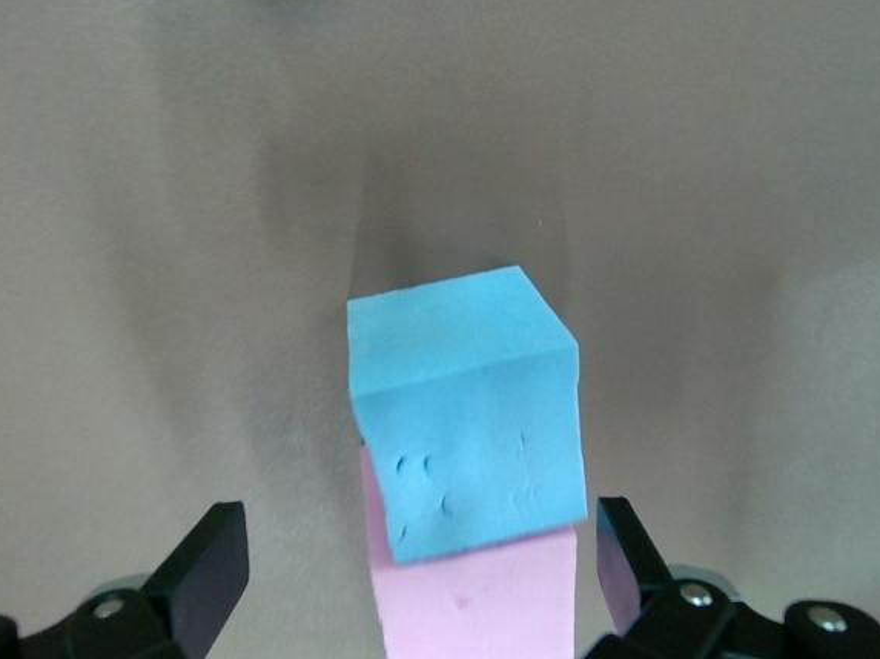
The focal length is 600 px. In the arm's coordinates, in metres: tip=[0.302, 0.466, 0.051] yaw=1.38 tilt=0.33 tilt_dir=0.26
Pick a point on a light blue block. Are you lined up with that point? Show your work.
Light blue block: pixel (463, 363)
Spot straight below the gripper: (422, 509)
Gap right in the picture: about 0.011 m
Gap up in the picture: about 0.047 m
Picture right, in the arm's axes = (cos(yaw), sin(yaw)) = (cos(1.38), sin(1.38)) = (0.190, 0.982)
Picture up, in the arm's axes = (-sin(yaw), cos(yaw)) = (-0.982, 0.190)
Move = gap right * picture right + gap up * picture up = 0.011 * (0.190, 0.982) + 0.047 * (-0.982, 0.190) = (-0.044, 0.020) m
Goal = tip + move = (0.302, 0.466) + (-0.044, 0.020) = (0.258, 0.486) m
Length of the move = sqrt((-0.044)^2 + 0.020^2) = 0.048 m
Lined up (within 0.02 m)? 0.048 >= 0.02, so no
